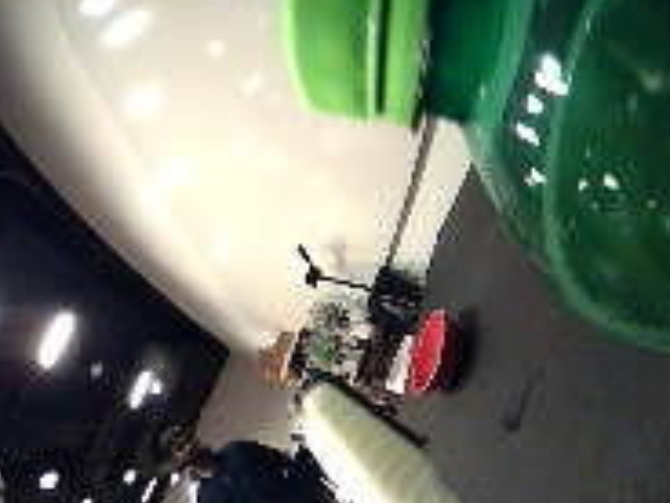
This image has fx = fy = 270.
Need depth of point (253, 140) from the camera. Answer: It's 0.95 m away.
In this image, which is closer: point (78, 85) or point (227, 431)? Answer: Point (78, 85) is in front.
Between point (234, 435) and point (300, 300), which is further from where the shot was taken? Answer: Point (234, 435) is the more distant one.
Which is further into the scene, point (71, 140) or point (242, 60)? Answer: Point (71, 140) sits farther back.
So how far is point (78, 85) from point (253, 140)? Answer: Somewhere around 0.97 m.
